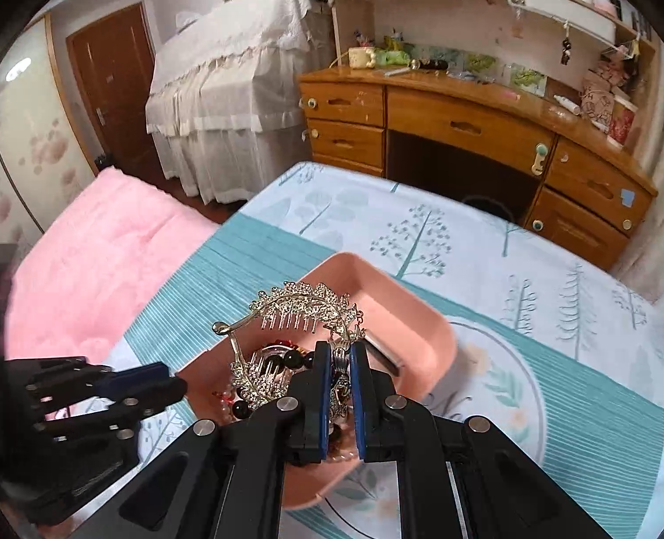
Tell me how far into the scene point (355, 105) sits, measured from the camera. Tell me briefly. About 76.0 centimetres from the camera.
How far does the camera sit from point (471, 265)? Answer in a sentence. That's 26.0 centimetres.
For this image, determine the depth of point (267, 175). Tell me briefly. Maybe 110.3 centimetres.
